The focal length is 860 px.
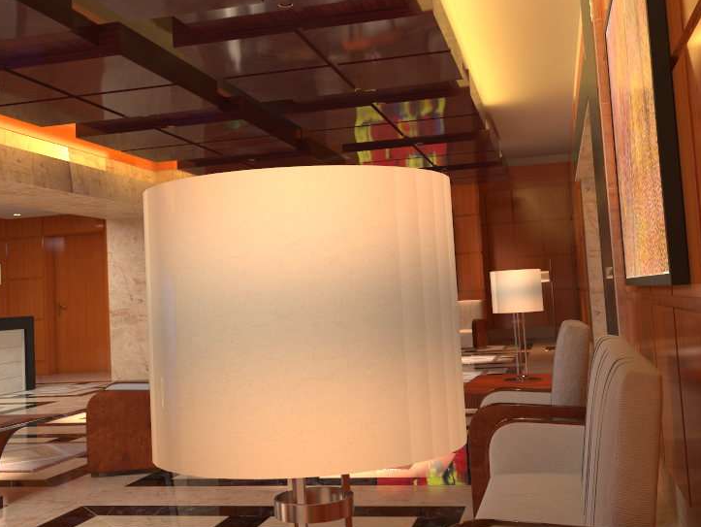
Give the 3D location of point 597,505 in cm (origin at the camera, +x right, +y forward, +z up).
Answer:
(63, 223, -62)

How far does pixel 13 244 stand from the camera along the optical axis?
16.7m

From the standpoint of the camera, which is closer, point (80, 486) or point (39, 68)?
point (80, 486)

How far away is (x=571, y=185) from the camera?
17047 mm

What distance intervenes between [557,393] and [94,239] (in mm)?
13882

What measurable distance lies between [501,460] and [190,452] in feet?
10.1

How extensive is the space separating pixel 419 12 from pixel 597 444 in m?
4.83

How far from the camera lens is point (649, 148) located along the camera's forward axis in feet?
10.5

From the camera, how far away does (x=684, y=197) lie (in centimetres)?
282

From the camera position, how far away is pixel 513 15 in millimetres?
9462

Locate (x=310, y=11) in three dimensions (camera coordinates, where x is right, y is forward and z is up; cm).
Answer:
(-31, 658, 196)

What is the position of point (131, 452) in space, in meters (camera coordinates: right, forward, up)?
(-1.53, 6.06, -1.32)

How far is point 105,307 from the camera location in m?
16.6

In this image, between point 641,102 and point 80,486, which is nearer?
point 641,102

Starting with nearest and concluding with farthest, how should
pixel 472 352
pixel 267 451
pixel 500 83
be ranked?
1. pixel 267 451
2. pixel 500 83
3. pixel 472 352

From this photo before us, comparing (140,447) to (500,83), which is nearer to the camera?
(140,447)

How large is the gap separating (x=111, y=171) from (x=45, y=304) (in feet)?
15.1

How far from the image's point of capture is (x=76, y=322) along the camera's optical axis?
54.9ft

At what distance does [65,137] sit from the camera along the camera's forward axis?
11.9m

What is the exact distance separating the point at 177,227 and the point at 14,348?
43.9 feet

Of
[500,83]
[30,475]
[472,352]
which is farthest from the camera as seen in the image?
[472,352]

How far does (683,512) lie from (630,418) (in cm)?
216

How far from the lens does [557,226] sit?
19.7 m
